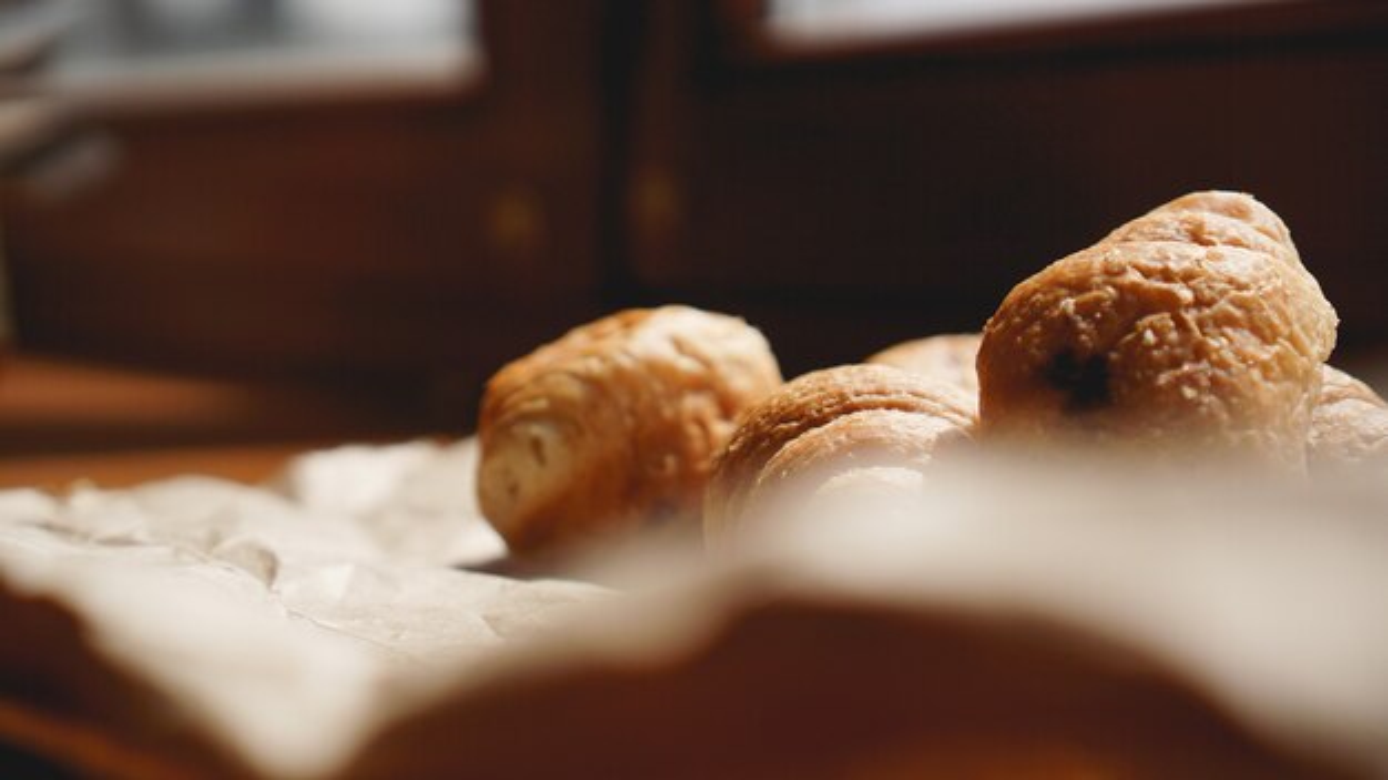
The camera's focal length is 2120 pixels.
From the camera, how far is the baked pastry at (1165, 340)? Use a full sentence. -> The baked pastry at (1165, 340) has a depth from the camera of 40.7cm.
